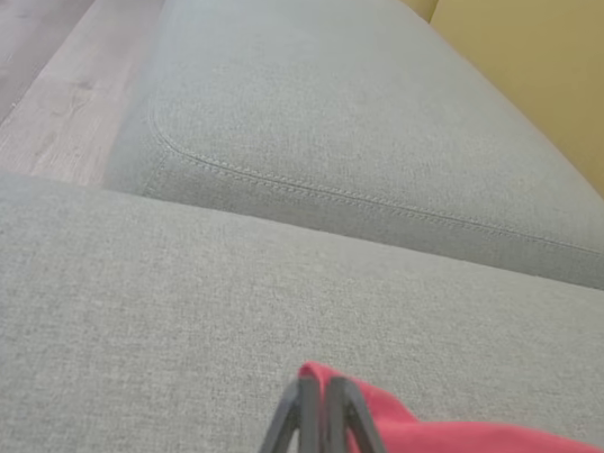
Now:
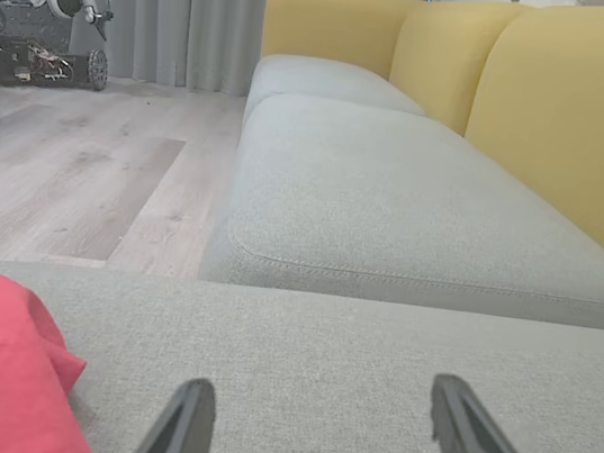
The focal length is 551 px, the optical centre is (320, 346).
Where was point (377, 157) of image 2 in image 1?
[339, 37]
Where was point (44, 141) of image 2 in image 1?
out of view
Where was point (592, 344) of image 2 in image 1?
out of view
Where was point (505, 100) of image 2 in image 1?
out of view
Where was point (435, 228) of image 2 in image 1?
[412, 139]
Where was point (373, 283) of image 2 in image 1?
[335, 206]
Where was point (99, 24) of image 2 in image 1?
out of view
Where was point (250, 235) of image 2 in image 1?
[177, 125]
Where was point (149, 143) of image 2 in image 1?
out of view
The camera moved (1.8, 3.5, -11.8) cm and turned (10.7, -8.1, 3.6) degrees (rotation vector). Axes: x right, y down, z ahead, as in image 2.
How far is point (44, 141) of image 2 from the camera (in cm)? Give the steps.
Match in image 1: out of view, so can't triangulate
Depth ~ 198.9 cm
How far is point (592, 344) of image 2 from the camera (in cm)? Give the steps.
Match in image 1: out of view, so can't triangulate
Depth ~ 43.6 cm
